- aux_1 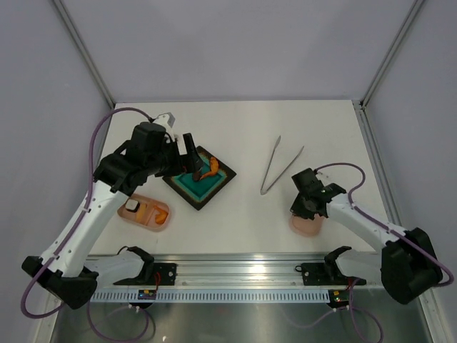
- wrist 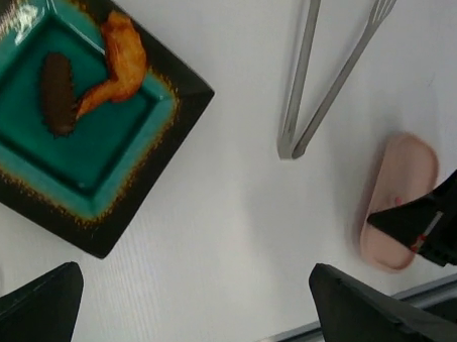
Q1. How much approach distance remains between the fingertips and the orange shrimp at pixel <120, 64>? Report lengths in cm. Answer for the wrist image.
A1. 26.1

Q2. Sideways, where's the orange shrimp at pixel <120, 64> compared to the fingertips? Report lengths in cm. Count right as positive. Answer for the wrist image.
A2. -7.7

